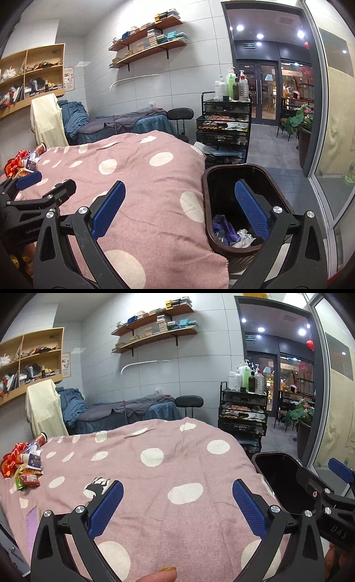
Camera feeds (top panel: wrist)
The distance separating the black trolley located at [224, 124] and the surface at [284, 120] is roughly 313 cm.
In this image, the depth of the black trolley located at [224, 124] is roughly 74 cm.
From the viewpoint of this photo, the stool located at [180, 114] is 143 cm away.
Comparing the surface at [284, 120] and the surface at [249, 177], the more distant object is the surface at [284, 120].
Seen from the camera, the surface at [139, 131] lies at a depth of 114 cm.
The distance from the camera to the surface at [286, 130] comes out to 163 cm.
